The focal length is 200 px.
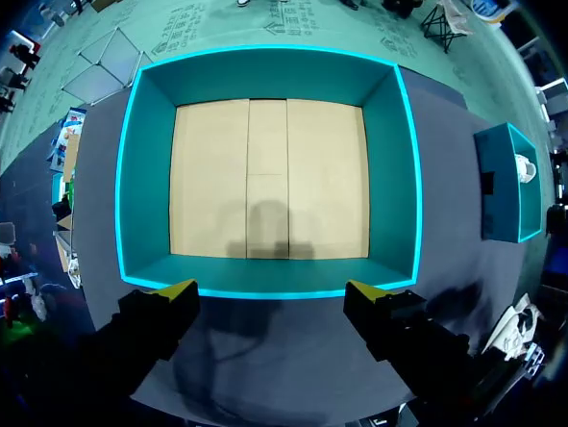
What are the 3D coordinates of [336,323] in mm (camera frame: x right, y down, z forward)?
(104, 215, 347)

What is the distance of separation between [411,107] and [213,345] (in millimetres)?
665

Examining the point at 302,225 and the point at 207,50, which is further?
the point at 302,225

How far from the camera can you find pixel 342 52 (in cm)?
19.2

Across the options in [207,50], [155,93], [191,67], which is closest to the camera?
[207,50]

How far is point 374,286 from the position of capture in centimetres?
19.3

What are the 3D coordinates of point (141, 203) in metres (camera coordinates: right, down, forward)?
(-0.202, -0.014, 0.238)

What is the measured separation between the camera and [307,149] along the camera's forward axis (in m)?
0.33

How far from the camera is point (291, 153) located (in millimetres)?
328

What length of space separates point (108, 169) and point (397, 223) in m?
0.55

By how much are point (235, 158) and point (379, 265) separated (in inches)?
11.23

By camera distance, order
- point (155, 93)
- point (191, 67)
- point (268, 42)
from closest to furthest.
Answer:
point (191, 67) → point (155, 93) → point (268, 42)

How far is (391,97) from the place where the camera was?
0.22m

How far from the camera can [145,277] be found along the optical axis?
20.2 centimetres

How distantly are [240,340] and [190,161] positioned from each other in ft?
1.16

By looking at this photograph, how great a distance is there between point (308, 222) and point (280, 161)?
11.2cm

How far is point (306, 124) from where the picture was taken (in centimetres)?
32.7

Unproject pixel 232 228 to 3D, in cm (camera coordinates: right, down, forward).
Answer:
(-8.5, 2.5, 32.7)

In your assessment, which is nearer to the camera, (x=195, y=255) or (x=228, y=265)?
(x=228, y=265)

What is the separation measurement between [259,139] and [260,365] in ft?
1.47

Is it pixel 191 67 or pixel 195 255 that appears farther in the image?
pixel 195 255

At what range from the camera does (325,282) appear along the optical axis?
226 mm

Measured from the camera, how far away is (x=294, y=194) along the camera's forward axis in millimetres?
330
